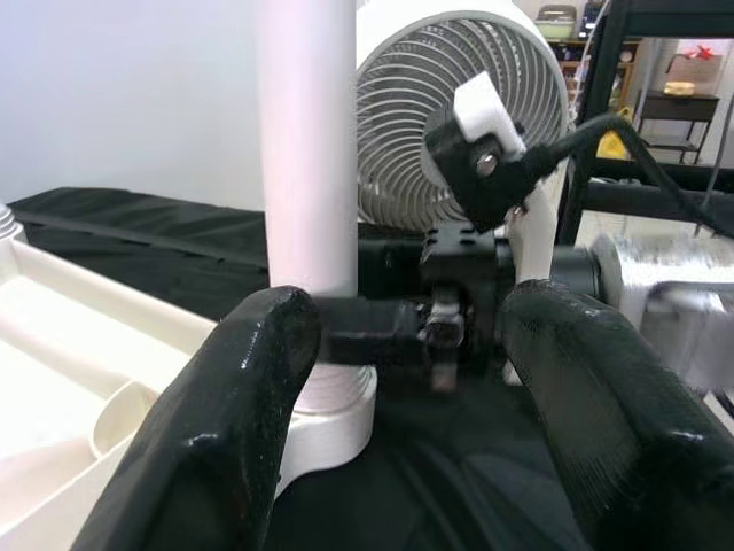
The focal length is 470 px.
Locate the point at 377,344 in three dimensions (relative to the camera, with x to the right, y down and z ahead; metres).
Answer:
(0.002, 0.024, 0.164)

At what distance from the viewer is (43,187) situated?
501 mm

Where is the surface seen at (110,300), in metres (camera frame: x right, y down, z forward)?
(-0.156, 0.014, 0.273)

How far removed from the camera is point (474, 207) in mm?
165

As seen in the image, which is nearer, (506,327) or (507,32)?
(506,327)

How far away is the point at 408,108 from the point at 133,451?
0.415 m

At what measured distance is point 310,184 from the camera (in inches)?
6.69

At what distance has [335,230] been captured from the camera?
0.583 ft

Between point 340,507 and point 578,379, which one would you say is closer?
point 578,379

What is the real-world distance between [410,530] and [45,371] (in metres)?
0.210

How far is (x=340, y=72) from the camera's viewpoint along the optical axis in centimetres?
16.1

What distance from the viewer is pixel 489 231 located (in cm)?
16.9

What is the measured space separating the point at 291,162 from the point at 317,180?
0.011 metres

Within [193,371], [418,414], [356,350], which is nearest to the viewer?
[193,371]

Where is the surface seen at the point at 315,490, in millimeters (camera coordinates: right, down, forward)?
(-24, 92, 198)

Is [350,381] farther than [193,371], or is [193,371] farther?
[350,381]

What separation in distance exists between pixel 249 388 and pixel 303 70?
0.412 feet

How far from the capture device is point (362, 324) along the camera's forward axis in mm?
166

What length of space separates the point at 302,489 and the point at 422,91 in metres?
0.360

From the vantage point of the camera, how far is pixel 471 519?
185mm

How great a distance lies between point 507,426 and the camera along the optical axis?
0.226m

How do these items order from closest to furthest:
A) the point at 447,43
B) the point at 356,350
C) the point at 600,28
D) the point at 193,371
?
the point at 193,371, the point at 356,350, the point at 447,43, the point at 600,28

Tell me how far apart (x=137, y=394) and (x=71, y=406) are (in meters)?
0.037
